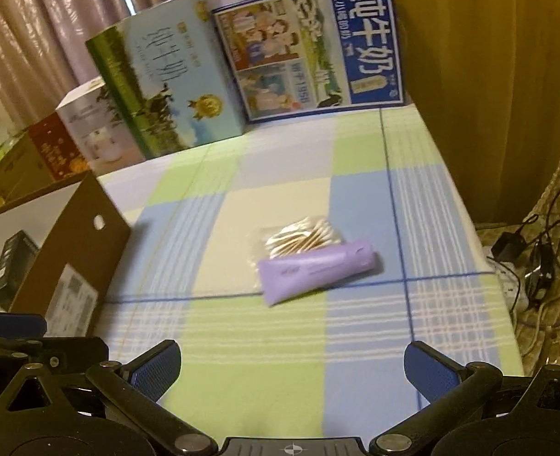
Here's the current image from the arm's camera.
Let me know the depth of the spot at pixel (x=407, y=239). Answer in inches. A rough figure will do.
It's about 13 inches away.
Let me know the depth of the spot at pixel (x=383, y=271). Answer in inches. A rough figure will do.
It's about 13 inches away.
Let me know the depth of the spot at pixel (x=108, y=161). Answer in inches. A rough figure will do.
It's about 25 inches away.
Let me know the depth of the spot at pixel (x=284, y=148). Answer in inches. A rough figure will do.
It's about 21 inches away.
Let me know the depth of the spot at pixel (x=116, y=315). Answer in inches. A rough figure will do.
It's about 15 inches away.
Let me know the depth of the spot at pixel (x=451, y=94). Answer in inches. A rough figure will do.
It's about 24 inches away.
